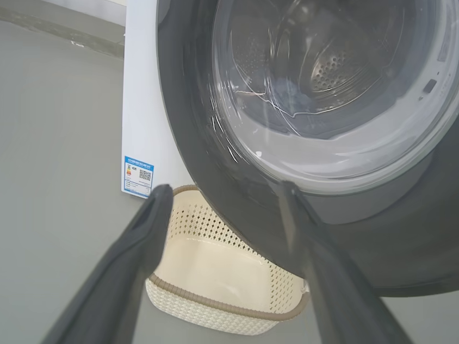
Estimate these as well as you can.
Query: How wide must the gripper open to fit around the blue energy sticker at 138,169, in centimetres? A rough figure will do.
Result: 6 cm
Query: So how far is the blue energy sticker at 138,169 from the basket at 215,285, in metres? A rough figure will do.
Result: 0.29 m
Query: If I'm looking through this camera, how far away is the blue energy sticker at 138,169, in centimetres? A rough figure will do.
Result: 57 cm
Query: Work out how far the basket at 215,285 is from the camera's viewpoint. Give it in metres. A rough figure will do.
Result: 0.54 m
